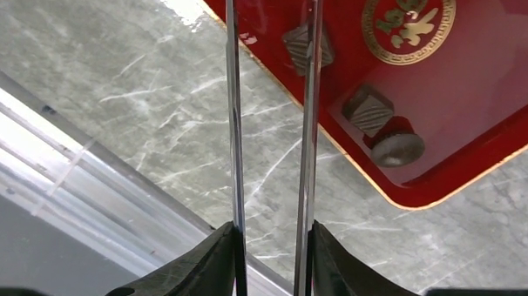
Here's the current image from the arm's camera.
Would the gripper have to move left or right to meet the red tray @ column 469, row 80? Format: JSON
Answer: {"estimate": "right"}
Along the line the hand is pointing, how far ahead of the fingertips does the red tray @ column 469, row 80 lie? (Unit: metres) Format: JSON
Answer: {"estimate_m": 0.120}
